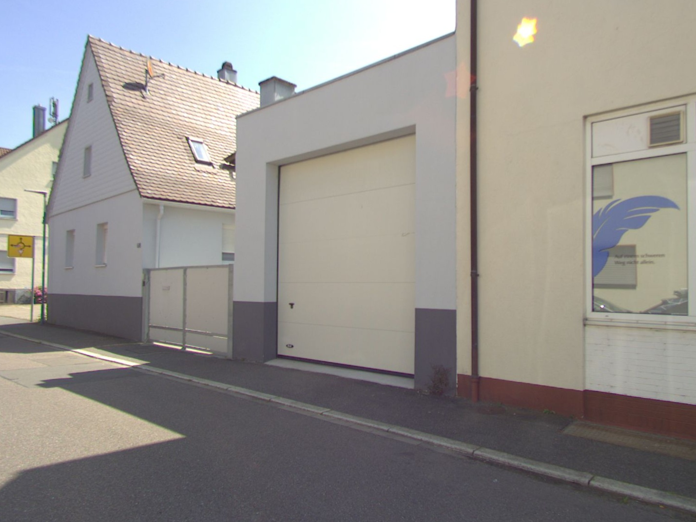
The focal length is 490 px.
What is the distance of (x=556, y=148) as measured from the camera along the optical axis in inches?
222

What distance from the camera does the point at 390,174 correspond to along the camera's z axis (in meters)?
7.66

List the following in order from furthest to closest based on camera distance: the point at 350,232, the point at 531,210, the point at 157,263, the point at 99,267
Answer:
1. the point at 99,267
2. the point at 157,263
3. the point at 350,232
4. the point at 531,210

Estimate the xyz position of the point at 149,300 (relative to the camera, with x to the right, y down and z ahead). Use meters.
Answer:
(-5.09, 0.98, 12.49)

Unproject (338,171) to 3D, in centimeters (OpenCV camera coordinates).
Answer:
(-16, -150, 844)

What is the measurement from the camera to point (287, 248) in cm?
919

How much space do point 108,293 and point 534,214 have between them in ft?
41.2

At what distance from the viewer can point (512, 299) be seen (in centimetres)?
592

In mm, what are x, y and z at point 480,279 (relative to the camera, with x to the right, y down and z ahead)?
(1671, 221, 6110)

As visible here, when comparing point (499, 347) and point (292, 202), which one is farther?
point (292, 202)

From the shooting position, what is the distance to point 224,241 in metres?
14.9

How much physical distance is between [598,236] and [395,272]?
2971mm

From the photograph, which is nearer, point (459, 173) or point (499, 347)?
point (499, 347)

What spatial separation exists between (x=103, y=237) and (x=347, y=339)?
10626 mm

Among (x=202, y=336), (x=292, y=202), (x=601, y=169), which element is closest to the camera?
(x=601, y=169)

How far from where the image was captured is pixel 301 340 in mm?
8833

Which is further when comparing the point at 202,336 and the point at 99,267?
the point at 99,267

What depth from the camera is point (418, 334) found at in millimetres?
7154

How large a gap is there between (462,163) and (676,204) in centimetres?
248

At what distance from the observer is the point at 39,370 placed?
30.0ft

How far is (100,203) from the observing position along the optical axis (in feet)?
49.1

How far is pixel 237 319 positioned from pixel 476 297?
515 centimetres

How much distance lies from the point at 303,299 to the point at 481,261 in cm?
368
